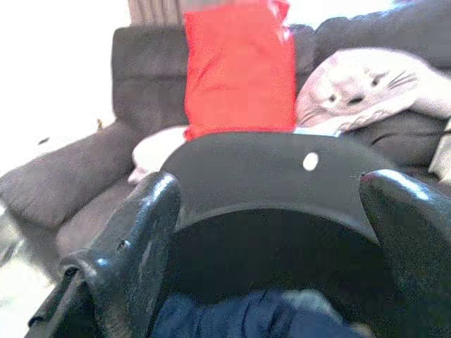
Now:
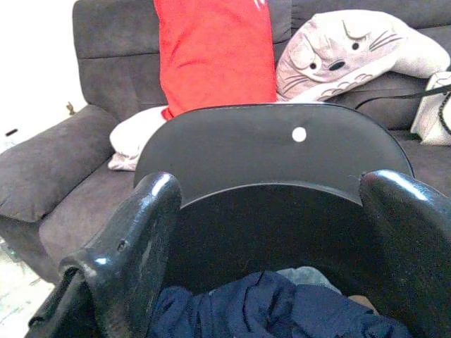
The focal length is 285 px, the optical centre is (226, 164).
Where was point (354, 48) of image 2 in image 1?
[372, 85]
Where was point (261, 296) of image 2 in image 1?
[261, 316]
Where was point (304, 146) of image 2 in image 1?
[313, 174]
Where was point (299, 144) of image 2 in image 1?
[309, 172]
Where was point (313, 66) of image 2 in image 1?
[332, 99]
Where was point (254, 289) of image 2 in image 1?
[255, 308]
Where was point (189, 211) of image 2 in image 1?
[199, 227]
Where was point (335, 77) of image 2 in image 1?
[353, 112]
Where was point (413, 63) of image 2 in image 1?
[431, 103]
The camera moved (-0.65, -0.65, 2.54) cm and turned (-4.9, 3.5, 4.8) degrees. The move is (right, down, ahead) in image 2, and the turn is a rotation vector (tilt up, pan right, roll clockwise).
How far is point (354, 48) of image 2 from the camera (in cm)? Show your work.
Same point in image 1: (372, 85)
Lens distortion: small
With the camera's turn undone = (372, 85) rotated by (4.9, -3.5, -4.8) degrees = (347, 49)
Parallax in x = 347 - 354 = -7 px, too small to triangulate
Depth by eye ≈ 78.9 cm
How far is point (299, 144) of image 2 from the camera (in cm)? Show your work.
Same point in image 1: (309, 172)
Lens distortion: small
With the camera's turn undone = (309, 172) rotated by (4.9, -3.5, -4.8) degrees = (290, 142)
Parallax in x = 290 - 299 = -9 px, too small to triangulate
Depth by eye ≈ 42.2 cm
